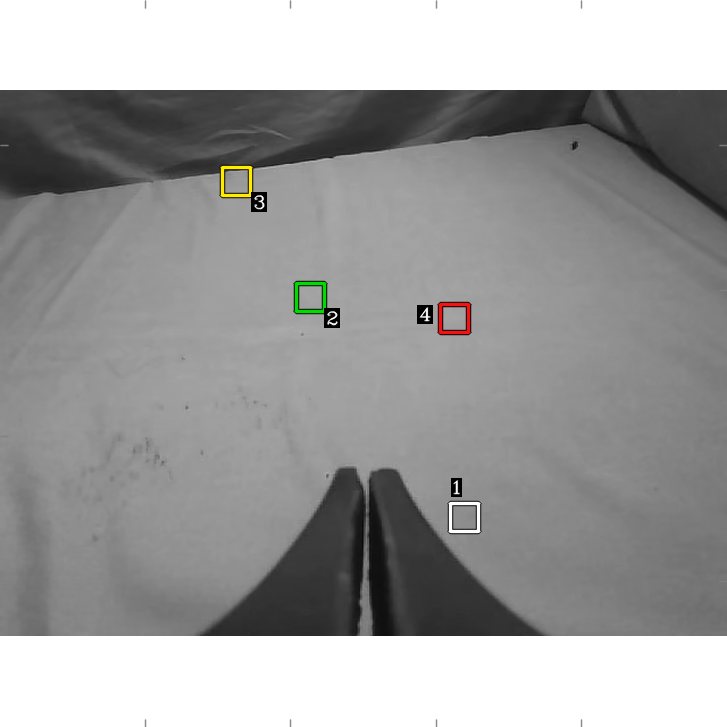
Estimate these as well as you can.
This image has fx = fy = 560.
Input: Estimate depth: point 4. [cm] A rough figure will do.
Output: 39cm.
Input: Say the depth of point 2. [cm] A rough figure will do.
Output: 44cm.
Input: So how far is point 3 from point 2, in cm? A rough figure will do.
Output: 28cm.
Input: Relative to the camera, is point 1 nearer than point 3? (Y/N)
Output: Y.
